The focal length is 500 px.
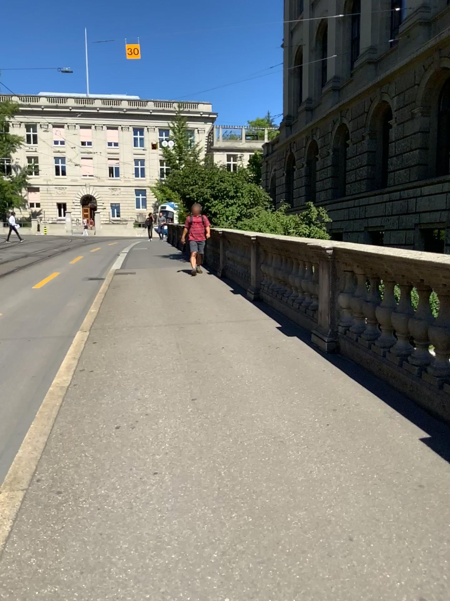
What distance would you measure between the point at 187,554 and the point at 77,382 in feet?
8.03

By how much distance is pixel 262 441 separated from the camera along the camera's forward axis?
10.3ft

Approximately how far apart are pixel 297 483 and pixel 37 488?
4.55 ft

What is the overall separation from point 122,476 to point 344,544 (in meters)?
1.24

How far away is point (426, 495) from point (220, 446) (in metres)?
1.21

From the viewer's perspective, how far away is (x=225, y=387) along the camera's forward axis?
412cm

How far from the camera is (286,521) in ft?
7.60

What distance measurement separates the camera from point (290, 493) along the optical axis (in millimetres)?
2545

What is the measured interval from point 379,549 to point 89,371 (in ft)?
10.3

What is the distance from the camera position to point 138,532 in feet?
7.42

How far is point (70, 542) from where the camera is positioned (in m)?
2.20

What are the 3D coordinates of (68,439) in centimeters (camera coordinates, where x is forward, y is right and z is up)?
(324, -103, -91)

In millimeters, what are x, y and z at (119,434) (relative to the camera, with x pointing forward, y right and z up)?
(3283, -701, -892)

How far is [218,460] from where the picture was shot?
2.92 meters

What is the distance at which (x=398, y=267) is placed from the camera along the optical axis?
3.78 metres

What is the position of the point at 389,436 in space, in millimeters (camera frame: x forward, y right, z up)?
(3105, 1017, -859)

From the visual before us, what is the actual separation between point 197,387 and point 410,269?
1.91 meters

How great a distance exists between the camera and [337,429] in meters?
3.26
